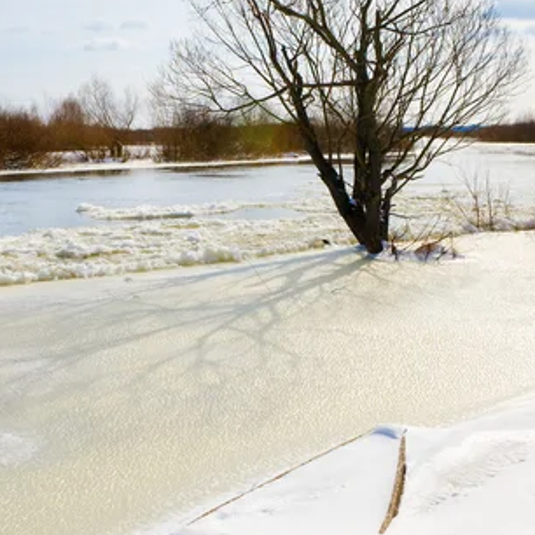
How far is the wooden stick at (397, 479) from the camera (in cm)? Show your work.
Opposite edges: (405, 433), (382, 534)
Physical size ≈ 38.0 cm
Size in the image = sqrt((405 - 382)^2 + (534 - 433)^2) = 104 px
Focal length ≈ 740 px
Distance = focal length * physical size / size in the image = 740 * 38.0 / 104 = 270.4 cm
